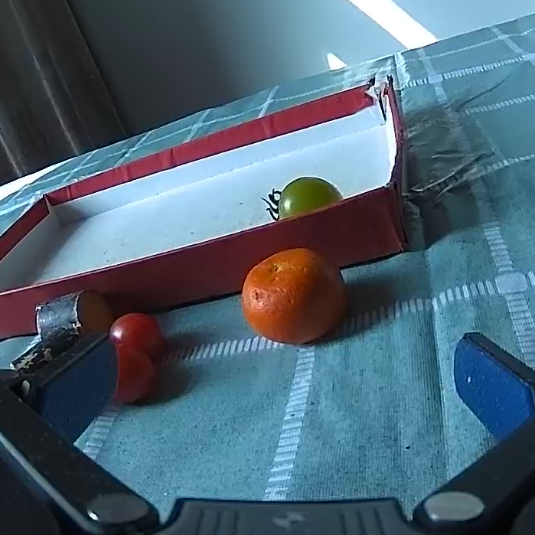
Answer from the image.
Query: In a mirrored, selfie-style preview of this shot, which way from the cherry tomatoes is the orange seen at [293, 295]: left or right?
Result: left
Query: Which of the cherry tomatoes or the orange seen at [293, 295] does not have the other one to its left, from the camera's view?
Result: the cherry tomatoes
